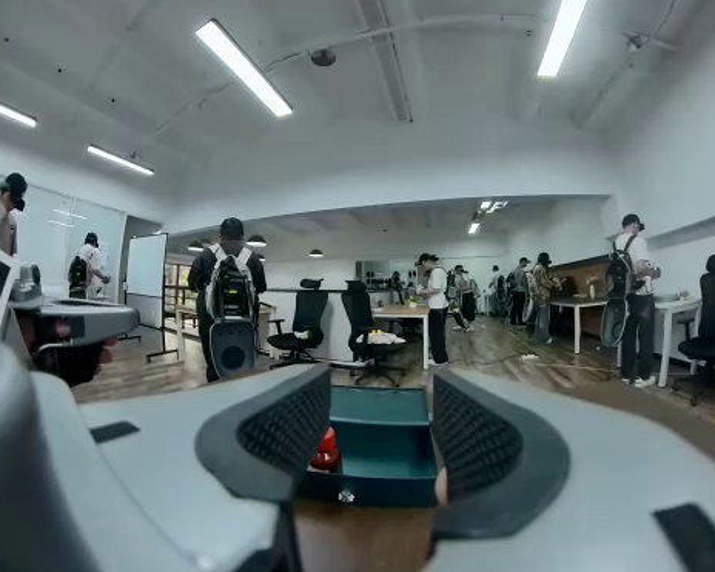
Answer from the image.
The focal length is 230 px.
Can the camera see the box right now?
Yes
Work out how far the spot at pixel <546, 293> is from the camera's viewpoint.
3.22 meters
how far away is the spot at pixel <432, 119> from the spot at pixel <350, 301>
2.67 meters
